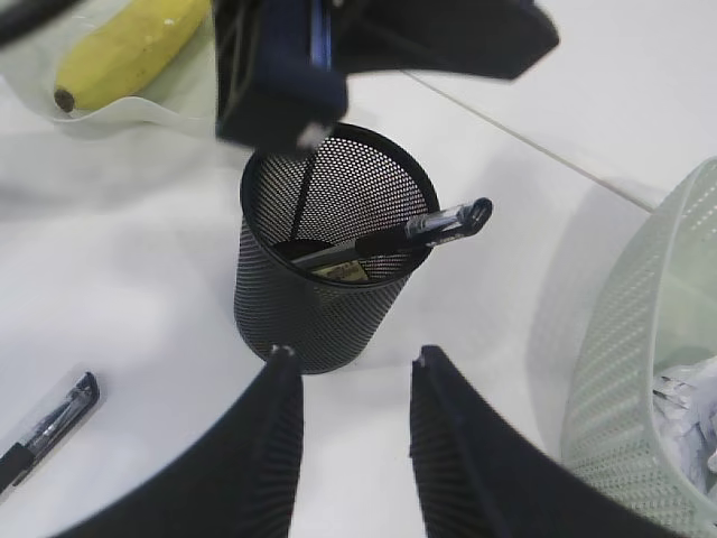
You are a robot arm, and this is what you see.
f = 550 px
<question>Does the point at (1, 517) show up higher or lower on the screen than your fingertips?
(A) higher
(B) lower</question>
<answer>B</answer>
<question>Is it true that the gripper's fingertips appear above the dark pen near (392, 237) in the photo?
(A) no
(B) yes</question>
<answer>A</answer>
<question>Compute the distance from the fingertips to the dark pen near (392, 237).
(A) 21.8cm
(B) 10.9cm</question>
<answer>B</answer>
